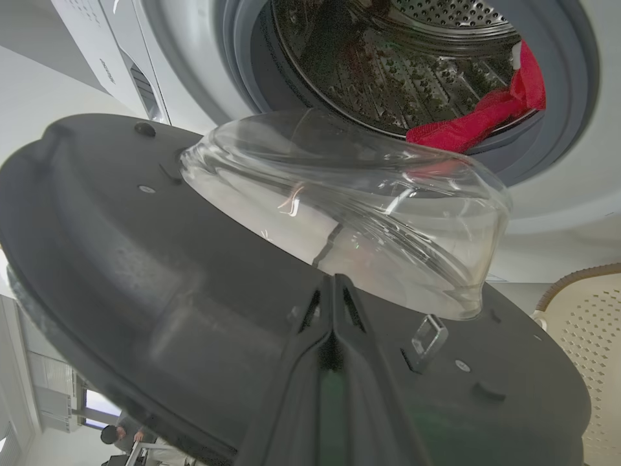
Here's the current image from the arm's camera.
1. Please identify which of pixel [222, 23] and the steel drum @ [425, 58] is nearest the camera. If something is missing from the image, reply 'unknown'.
pixel [222, 23]
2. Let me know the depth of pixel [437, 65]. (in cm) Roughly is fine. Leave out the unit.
52
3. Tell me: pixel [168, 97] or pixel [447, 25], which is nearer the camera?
pixel [168, 97]
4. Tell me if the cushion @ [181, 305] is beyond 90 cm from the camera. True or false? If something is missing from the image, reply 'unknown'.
unknown
